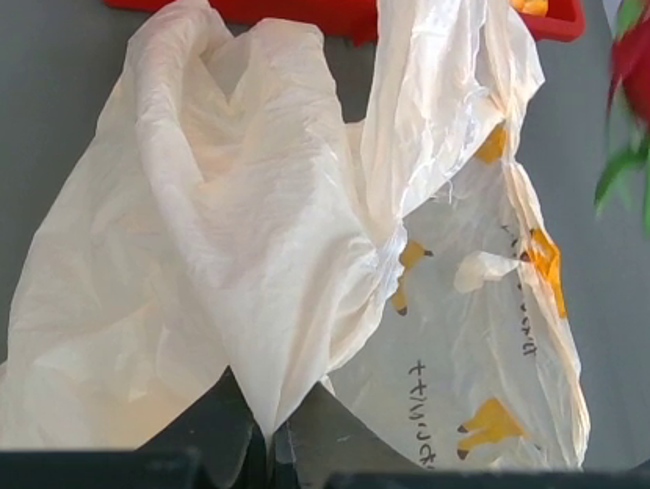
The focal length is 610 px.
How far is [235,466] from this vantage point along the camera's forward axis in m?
0.073

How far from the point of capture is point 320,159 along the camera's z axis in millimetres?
140

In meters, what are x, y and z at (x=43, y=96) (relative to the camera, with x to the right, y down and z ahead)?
(-0.166, -0.087, 0.349)

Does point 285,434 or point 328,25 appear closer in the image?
point 285,434

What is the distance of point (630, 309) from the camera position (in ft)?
2.162

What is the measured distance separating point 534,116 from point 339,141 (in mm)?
543

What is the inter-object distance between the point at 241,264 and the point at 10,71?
293mm

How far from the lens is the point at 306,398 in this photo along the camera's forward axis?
0.345 feet

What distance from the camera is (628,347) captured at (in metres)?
0.644

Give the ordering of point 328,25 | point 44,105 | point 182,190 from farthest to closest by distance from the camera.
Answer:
1. point 328,25
2. point 44,105
3. point 182,190

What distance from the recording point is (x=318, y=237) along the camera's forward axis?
12.8 cm

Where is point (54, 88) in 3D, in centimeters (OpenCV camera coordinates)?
(-16.2, -9.3, 35.5)

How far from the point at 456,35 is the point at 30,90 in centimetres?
27.3

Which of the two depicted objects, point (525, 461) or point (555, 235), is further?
point (555, 235)

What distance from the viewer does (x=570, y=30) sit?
22.56 inches

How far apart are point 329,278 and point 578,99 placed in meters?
0.656

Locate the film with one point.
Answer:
(231,239)

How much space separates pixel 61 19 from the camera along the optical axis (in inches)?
14.50
